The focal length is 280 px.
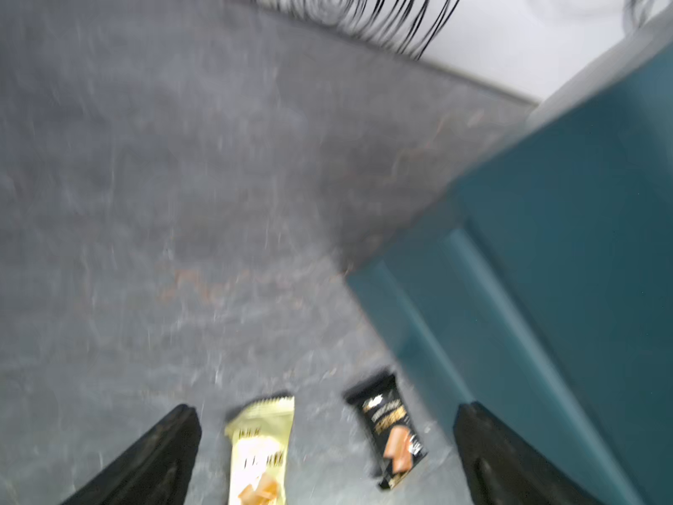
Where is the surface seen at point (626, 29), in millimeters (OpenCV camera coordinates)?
(391, -283, 399)

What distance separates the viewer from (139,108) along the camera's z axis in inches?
9.70

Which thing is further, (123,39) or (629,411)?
(123,39)

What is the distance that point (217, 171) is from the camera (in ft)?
0.849

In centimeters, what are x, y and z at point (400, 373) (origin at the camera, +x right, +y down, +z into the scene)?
(6.2, 11.2, 27.8)

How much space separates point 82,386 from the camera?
0.627 ft

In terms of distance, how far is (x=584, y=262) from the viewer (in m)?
0.108

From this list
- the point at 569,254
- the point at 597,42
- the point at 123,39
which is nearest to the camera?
the point at 569,254

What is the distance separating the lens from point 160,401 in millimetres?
206

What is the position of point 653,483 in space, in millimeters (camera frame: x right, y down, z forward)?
(150, 102, 137)

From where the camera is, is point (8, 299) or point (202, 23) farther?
point (202, 23)

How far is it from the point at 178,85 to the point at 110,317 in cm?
20.3

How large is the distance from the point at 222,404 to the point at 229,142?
0.716 ft

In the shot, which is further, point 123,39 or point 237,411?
point 123,39

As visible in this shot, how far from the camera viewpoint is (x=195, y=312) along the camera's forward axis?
0.743ft

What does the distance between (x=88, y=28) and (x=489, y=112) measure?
0.473 m

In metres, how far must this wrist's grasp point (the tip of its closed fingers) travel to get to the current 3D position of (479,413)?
0.047

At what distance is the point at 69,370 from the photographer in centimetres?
19.1

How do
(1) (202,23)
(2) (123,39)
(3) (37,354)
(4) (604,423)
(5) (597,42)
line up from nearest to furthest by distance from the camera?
(4) (604,423) < (3) (37,354) < (2) (123,39) < (1) (202,23) < (5) (597,42)

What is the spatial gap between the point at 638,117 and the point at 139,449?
14.7cm

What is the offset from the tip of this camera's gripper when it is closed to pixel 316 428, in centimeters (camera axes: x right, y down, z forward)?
(-1.4, 9.0, 14.6)

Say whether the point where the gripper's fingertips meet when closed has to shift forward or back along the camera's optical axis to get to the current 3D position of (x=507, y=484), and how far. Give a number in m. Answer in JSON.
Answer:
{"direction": "back", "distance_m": 0.026}

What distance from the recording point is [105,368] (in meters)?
0.198

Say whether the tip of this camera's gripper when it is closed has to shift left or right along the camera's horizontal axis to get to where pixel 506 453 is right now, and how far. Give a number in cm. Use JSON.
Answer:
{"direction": "right", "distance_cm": 4.4}

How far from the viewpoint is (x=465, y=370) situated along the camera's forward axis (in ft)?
0.652

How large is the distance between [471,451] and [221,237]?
226 millimetres

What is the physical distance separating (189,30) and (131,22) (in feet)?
0.163
